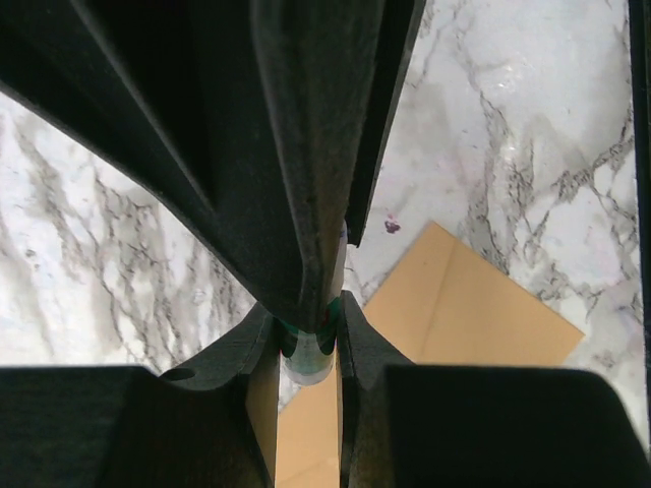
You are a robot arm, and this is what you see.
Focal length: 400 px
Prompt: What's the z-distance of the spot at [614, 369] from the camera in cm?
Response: 22.9 centimeters

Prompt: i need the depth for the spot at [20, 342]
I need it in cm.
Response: 30.8 centimeters

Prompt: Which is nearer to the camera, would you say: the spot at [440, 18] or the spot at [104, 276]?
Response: The spot at [440, 18]

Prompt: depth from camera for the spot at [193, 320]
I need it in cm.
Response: 27.9 centimeters

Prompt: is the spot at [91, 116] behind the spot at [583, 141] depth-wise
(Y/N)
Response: N

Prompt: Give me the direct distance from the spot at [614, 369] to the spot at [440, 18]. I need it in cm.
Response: 23.5 centimeters

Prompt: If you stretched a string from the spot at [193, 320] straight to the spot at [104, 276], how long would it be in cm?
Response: 7.9 centimeters

